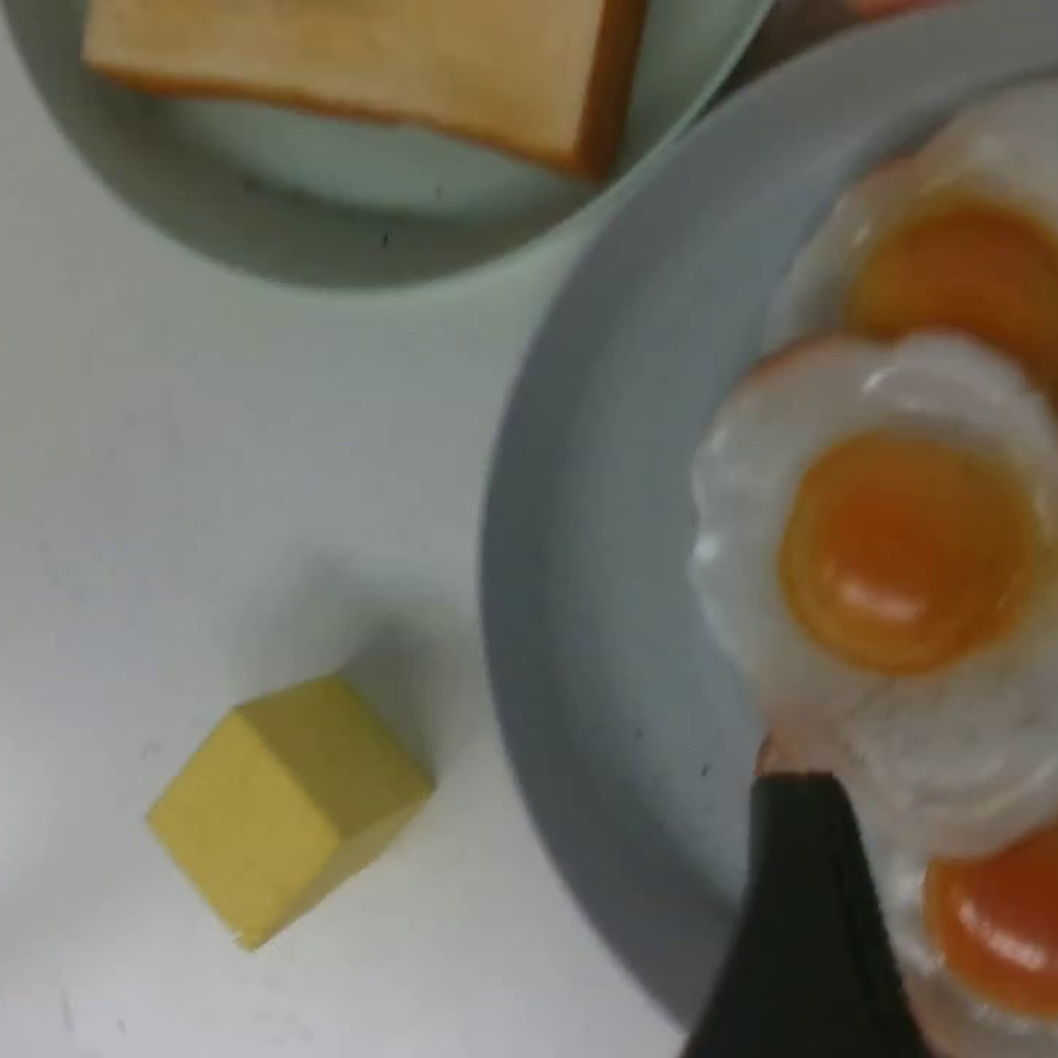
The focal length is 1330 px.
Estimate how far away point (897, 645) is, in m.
0.221
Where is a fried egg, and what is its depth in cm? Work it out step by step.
Position in the image: (901, 559)
Edges: (787, 352), (1050, 817)
Apparent size = √((1050 - 787)² + (817 - 352)²) = 534 px
Real size ≈ 8.9 cm
Distance from the camera = focal length · real size / apparent size = 1330 · 8.9 / 534 = 22.2 cm
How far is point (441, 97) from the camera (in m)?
0.244
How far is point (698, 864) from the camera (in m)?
0.259
